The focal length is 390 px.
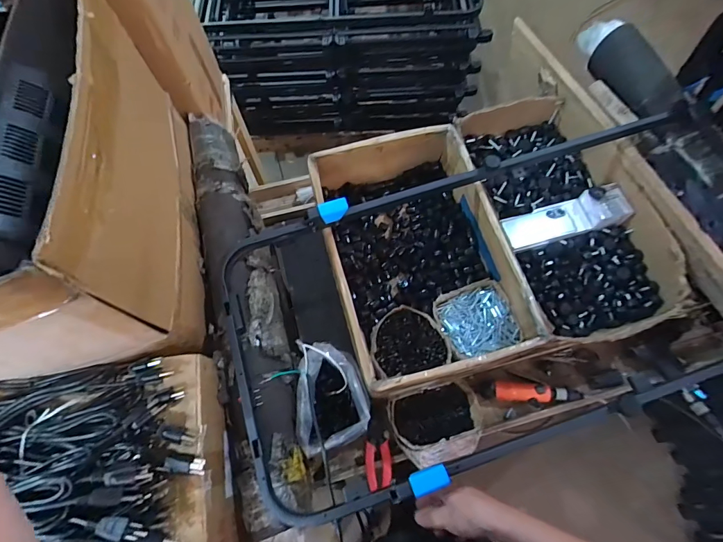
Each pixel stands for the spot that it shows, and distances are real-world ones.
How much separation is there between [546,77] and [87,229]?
3.549ft

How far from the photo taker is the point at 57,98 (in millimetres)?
493

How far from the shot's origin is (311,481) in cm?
71.8

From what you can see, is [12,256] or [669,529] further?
[669,529]

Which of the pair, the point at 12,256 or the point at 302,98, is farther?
the point at 302,98

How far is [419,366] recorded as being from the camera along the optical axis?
31.15 inches

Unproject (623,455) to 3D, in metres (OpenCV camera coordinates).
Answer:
(0.872, 0.615, 1.295)

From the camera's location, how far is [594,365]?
2.891ft

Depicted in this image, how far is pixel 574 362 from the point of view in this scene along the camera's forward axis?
2.898 ft

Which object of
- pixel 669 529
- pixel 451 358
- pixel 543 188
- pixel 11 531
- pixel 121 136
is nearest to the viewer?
pixel 11 531

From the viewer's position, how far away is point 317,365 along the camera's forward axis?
0.71 meters

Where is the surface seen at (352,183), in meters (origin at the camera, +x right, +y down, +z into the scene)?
(-0.022, -0.218, 0.967)

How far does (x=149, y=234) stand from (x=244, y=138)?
0.93 m

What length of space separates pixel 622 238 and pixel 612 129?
301mm

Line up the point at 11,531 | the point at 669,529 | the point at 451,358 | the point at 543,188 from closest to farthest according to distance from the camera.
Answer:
the point at 11,531 → the point at 451,358 → the point at 543,188 → the point at 669,529

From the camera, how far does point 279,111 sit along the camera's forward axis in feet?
5.62

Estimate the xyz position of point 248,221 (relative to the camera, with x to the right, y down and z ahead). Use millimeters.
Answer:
(-231, -101, 794)

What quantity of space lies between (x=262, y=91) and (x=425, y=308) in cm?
124.4

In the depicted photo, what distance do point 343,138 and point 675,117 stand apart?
126.3cm

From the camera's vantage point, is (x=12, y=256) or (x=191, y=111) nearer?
(x=12, y=256)

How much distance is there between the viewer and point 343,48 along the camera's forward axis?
4.629ft

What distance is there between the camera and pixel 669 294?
83.7cm

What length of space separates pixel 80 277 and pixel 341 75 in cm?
135.9
